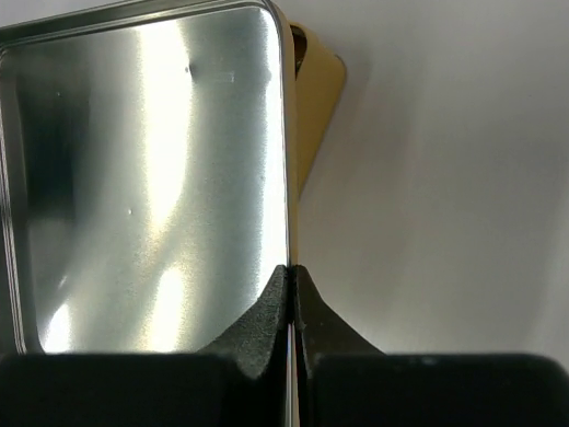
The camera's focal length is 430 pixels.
The point at (495, 77) appears at a camera distance of 27 cm.
The point at (205, 384) appears at a camera distance of 3 cm.
The point at (339, 162) is at a depth of 32 cm.
A string stretched from the point at (404, 179) to the point at (339, 162) would measure 5 cm.
The depth of the point at (118, 138) is 20 cm.
Comparing the point at (127, 83) with the point at (404, 179), the nearer to the camera is the point at (127, 83).
